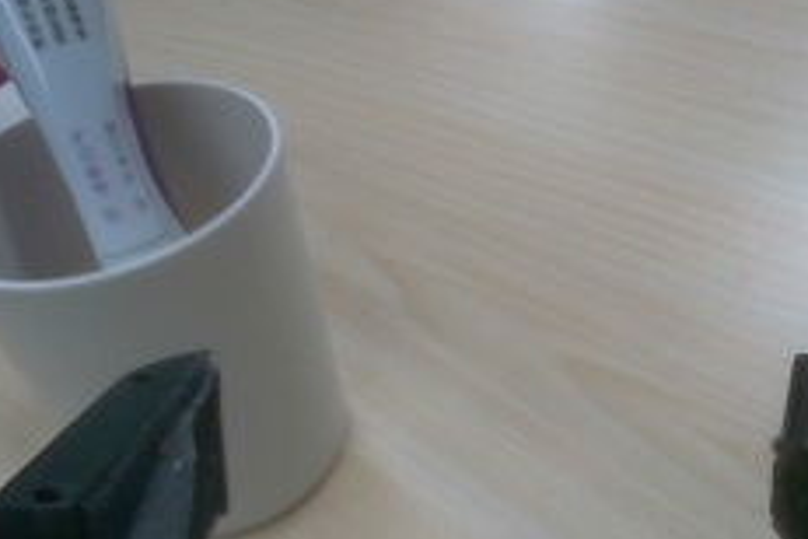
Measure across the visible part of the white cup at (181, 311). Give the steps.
Real size: about 6.5 cm
Edge pixels: (16, 360), (308, 274)
Size in the image = sqrt((308 - 16)^2 + (360 - 274)^2) = 304 px
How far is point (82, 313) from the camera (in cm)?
14.3
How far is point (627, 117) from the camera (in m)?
0.331
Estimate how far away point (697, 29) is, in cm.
38.1
